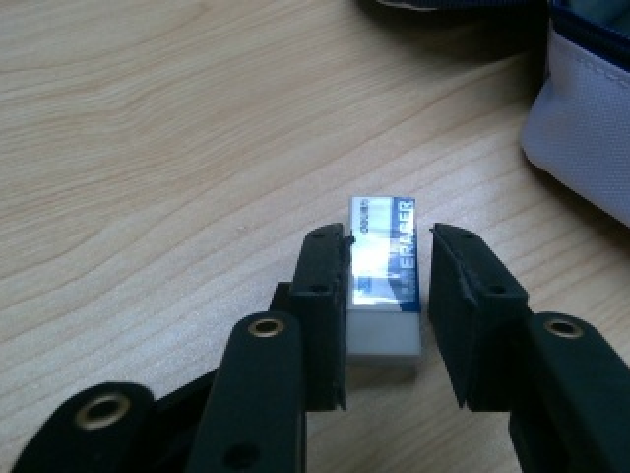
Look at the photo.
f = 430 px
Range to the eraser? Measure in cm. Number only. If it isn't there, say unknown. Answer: 9.2
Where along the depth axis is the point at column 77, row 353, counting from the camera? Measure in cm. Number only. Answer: 11.1
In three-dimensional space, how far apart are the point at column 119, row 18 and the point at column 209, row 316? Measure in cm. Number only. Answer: 14.5
